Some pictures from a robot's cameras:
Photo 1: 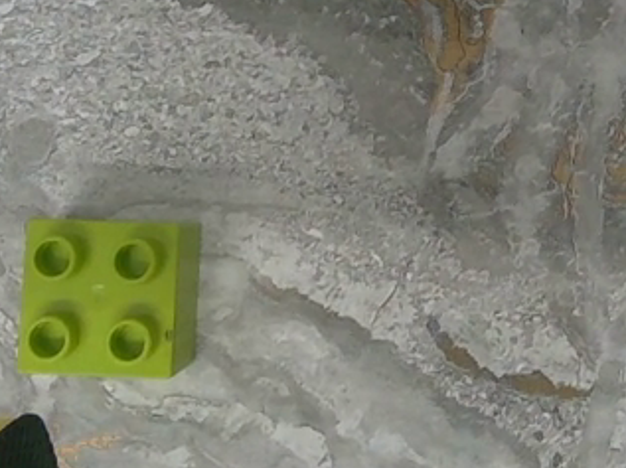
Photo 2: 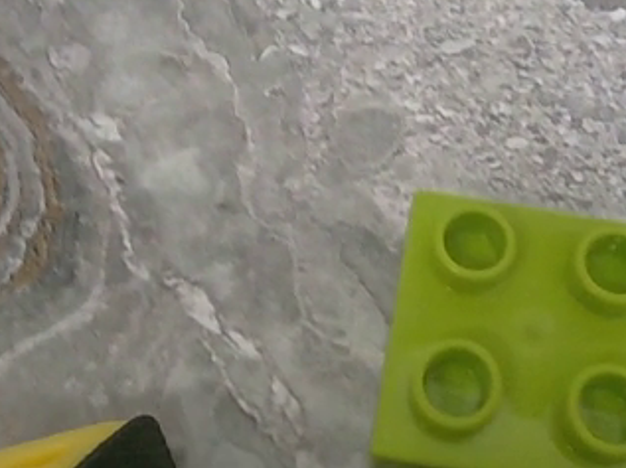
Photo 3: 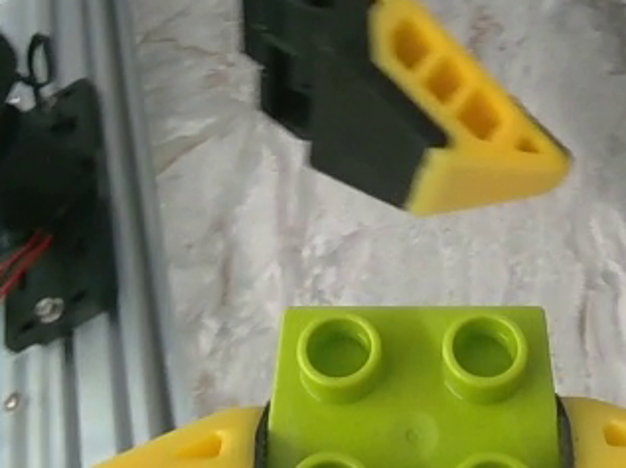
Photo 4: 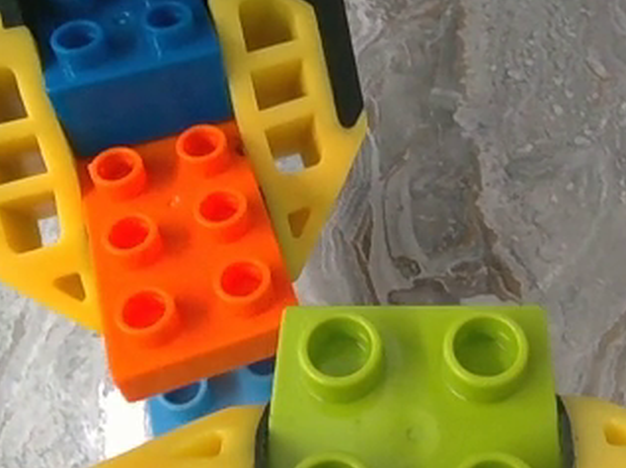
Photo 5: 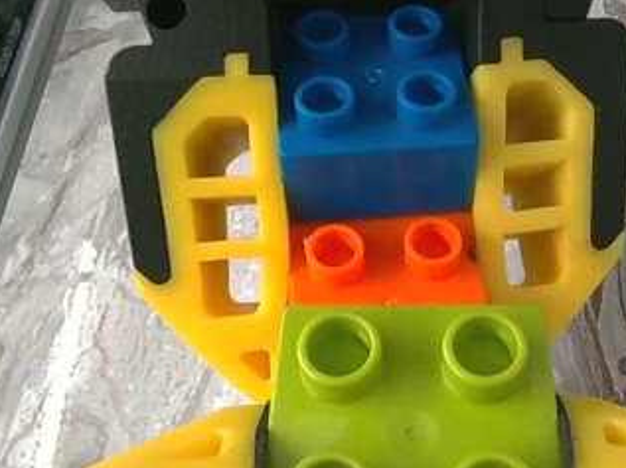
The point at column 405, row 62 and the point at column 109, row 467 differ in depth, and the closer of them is the point at column 109, row 467.
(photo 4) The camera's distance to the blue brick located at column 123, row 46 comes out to 145 mm.
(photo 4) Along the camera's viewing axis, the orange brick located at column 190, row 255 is 139 mm out.
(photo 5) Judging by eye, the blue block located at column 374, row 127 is 120 mm from the camera.
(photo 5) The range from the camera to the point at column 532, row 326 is 87 mm.
